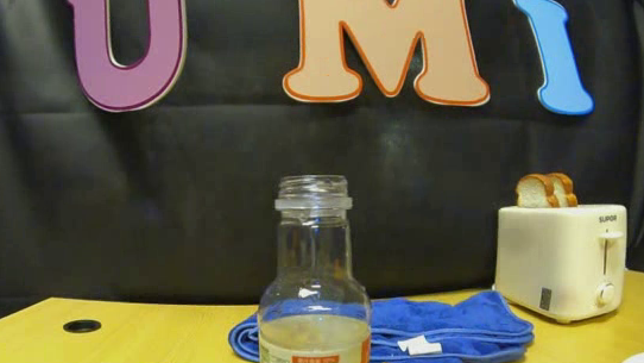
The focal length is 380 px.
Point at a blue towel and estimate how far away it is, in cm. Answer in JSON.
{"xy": [480, 335], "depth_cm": 33.0}
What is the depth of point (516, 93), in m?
0.51
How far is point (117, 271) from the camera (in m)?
0.55
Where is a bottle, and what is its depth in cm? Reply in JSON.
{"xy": [316, 308], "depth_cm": 17.5}
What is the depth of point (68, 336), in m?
0.41
